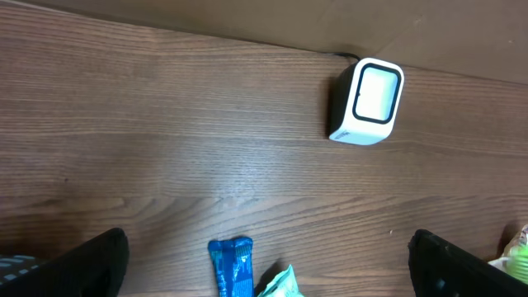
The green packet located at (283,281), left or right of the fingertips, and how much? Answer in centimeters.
Right by 2.4 cm
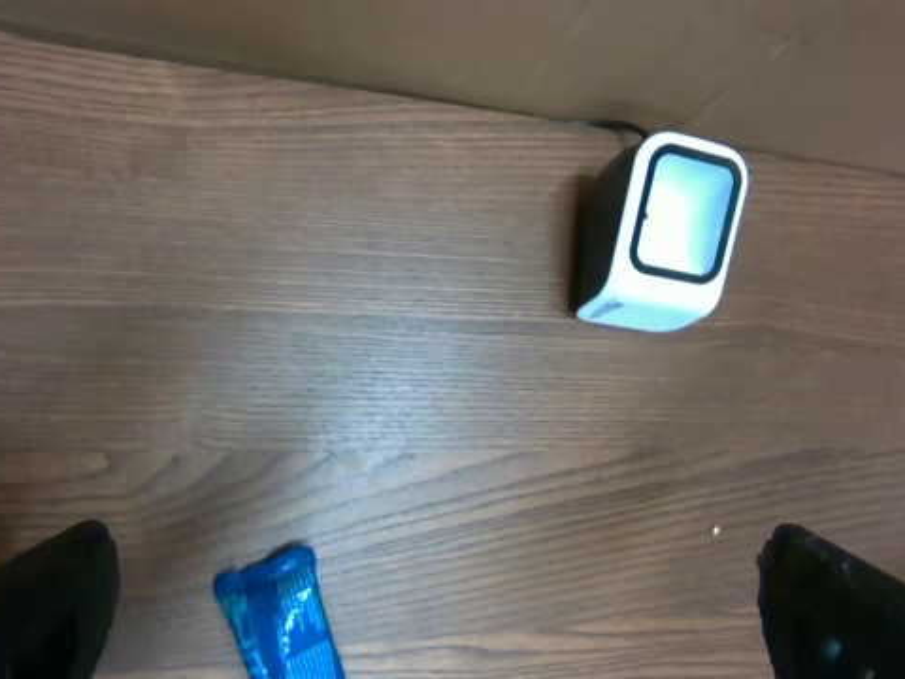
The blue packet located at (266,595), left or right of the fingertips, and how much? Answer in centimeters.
Left by 9.6 cm
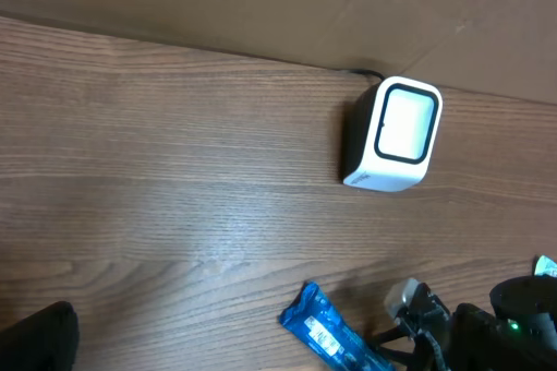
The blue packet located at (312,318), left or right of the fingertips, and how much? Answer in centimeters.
Right by 6.1 cm
